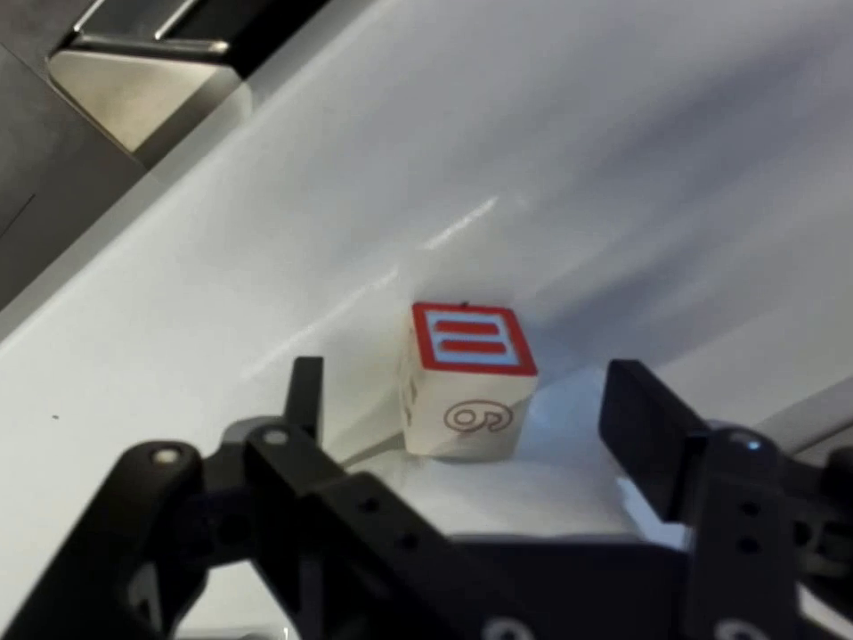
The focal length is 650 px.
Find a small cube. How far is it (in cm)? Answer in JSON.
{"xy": [468, 373], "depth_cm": 15.7}
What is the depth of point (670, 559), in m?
0.091
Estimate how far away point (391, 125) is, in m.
0.151
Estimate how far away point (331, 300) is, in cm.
18.0
